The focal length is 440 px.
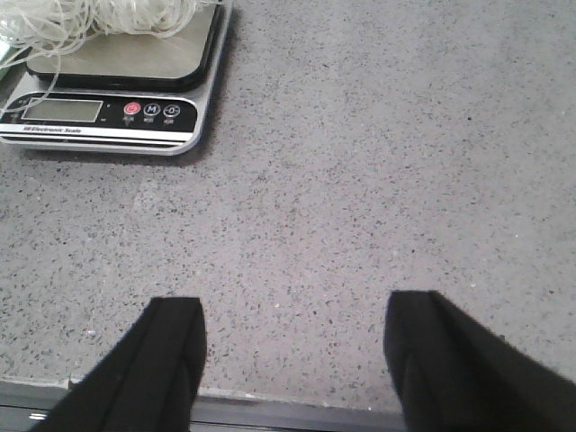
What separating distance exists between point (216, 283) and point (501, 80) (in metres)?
0.288

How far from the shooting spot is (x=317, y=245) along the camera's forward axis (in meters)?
0.283

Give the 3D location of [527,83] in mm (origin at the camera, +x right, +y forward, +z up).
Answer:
(200, 369, 101)

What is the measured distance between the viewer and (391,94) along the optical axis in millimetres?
364

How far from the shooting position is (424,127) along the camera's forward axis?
0.342 metres

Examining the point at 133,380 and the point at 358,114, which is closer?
the point at 133,380

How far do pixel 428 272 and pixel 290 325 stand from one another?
91mm

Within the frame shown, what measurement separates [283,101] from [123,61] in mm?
124

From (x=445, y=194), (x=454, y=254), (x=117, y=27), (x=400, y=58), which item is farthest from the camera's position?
(x=400, y=58)

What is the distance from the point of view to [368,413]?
0.747 feet

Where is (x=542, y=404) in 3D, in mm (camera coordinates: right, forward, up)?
(37, 64, -29)

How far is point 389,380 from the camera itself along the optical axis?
23.6 cm

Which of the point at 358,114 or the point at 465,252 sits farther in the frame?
the point at 358,114

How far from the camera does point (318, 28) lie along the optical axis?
41.8cm

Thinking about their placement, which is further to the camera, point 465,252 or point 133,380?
point 465,252

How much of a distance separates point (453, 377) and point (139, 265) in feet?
0.757

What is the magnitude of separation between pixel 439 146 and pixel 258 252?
0.159m

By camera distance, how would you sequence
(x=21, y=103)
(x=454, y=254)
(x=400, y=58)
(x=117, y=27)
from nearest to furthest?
(x=454, y=254) → (x=21, y=103) → (x=117, y=27) → (x=400, y=58)

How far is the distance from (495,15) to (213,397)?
415mm

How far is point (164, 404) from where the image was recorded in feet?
0.238

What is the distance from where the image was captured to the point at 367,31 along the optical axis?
414 millimetres

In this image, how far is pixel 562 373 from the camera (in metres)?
0.237

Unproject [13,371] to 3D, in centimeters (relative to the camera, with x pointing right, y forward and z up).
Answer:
(-14.7, 24.1, -8.9)
